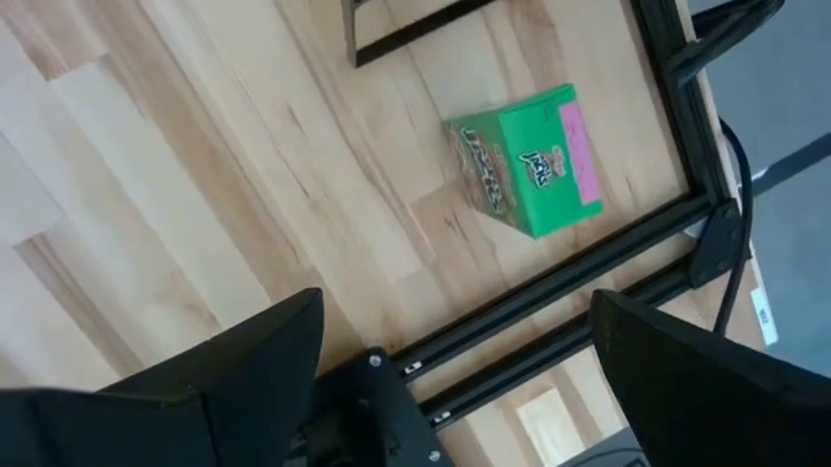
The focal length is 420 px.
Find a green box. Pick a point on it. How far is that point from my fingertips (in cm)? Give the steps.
Where the fingertips would meet: pixel (458, 308), depth ≈ 10.9 cm
Green box: pixel (521, 144), depth ≈ 21.3 cm
Forward = object depth - fingertip depth = 21.3 - 10.9 = 10.4 cm
Right of the fingertips ≈ 4.2 cm
Down from the fingertips ≈ -6.6 cm
Total distance = √(forward² + right² + down²) = √(10.4² + 4.2² + (-6.6)²) = 13.0 cm
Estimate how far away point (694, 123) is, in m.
0.338
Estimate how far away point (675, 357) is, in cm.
7.5
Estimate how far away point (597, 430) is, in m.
0.413
